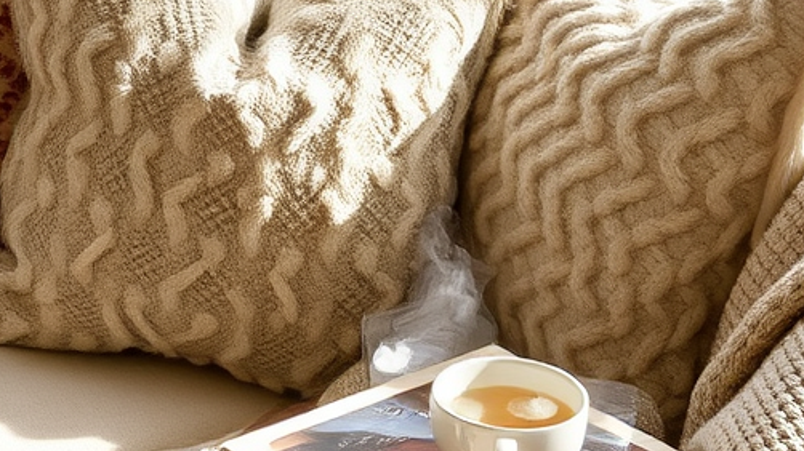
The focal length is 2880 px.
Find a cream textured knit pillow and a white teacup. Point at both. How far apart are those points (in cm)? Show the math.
Cream textured knit pillow: pixel (225, 119), depth ≈ 221.8 cm
White teacup: pixel (516, 429), depth ≈ 179.3 cm
Difference across the image ≈ 25.0 cm
Depth difference = 221.8 - 179.3 = 42.5 cm
Total distance = √(difference across the image² + depth difference²) = √(25.0² + 42.5²) = 49.3 cm
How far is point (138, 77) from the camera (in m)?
2.250
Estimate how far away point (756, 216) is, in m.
2.073
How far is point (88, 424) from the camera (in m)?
2.250
